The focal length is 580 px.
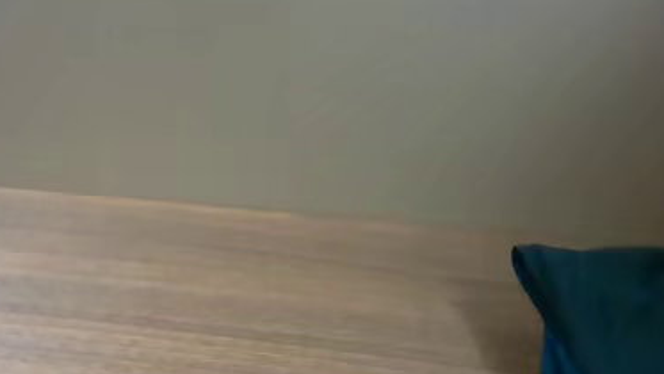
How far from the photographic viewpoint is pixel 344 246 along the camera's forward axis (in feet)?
1.86

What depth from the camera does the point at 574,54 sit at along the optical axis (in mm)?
569

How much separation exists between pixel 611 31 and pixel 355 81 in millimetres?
237

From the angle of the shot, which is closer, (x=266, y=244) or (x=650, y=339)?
(x=650, y=339)

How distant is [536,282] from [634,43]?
276 millimetres

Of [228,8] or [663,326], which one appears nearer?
[663,326]

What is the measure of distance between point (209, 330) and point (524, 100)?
1.231 feet

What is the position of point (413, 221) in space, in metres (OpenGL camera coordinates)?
(0.088, -0.039, -0.637)

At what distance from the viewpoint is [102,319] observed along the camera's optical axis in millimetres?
416

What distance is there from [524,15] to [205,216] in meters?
0.36

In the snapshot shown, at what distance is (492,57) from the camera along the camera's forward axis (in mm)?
569

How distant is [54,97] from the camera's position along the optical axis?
1.886ft

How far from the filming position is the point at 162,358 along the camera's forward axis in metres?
0.38

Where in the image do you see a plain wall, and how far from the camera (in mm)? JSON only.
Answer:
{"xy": [291, 54], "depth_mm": 564}

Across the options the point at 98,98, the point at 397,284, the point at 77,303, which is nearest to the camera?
the point at 77,303

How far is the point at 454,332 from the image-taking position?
455 millimetres

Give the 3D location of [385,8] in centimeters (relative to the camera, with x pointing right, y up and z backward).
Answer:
(4.8, 16.3, -54.9)

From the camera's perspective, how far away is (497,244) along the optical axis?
2.000ft
